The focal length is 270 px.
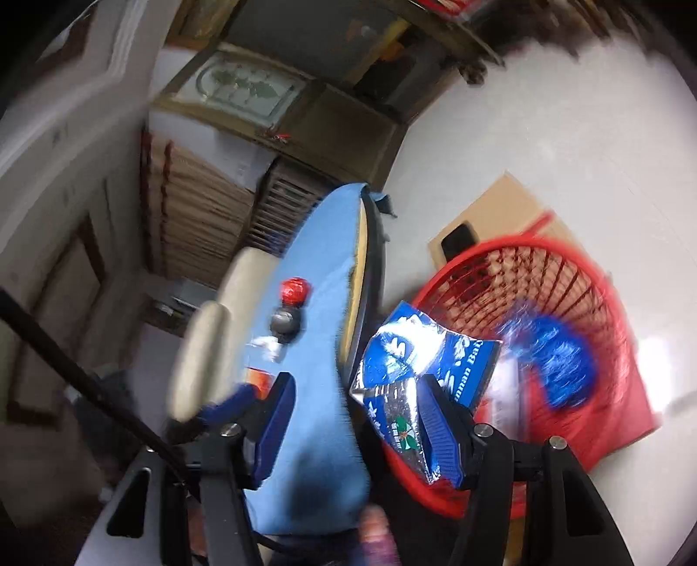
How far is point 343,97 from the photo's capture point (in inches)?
70.67

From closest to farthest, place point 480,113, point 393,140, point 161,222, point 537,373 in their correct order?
point 537,373
point 480,113
point 393,140
point 161,222

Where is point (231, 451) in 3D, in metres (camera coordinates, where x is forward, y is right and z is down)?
(0.068, -0.038, 0.045)

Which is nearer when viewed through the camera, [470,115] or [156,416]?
[470,115]

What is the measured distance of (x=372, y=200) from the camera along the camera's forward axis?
17.10 inches

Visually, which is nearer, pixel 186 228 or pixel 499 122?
pixel 499 122

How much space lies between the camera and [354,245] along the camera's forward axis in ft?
1.24

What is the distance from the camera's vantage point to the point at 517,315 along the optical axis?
0.25 meters

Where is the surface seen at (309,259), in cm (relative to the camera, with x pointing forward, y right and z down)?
(58.1, -9.5, -10.5)

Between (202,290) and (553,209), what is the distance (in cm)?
490.1

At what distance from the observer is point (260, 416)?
8.8 centimetres

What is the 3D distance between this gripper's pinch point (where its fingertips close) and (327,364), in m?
0.18

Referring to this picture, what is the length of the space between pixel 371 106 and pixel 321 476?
2.60 m

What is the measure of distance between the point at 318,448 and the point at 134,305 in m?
5.21

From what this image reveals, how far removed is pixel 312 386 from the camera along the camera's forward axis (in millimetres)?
321

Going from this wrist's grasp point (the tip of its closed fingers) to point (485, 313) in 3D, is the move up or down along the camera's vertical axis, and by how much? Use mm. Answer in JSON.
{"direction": "up", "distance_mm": 28}

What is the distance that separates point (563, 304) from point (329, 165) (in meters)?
2.01

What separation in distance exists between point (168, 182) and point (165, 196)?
26.0cm

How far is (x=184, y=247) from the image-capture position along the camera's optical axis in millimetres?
3526

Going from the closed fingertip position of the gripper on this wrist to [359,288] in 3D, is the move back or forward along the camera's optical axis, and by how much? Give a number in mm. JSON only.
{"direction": "forward", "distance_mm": 181}

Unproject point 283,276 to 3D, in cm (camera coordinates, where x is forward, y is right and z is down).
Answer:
(79.1, -21.0, -9.3)

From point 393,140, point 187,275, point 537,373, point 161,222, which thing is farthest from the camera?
point 187,275

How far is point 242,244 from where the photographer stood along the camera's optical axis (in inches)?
103.85

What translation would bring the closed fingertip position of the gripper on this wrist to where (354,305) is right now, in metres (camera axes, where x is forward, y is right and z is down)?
(0.176, 0.001, -0.038)

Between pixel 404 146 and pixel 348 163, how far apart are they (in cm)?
55.3

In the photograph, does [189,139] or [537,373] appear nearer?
[537,373]

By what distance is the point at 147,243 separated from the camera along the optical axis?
134.91 inches
